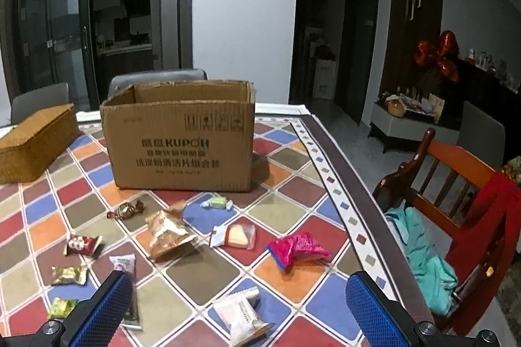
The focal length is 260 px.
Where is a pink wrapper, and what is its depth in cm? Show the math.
Position in the image: (292, 247)
Opposite edges: (272, 256), (318, 243)
Span in the image = √((318 − 272)² + (256 − 243)²) = 48 px
Actual span ≈ 5.7 cm
Distance from the camera = focal length × actual span ÷ span in the image = 260 × 5.7 ÷ 48 = 30.9 cm
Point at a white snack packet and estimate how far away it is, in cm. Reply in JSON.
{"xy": [234, 308], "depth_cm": 22.9}
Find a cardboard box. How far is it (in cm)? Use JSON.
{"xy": [173, 135], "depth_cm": 35.0}
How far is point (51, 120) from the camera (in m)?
0.478
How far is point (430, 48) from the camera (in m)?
1.662
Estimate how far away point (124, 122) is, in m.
0.337
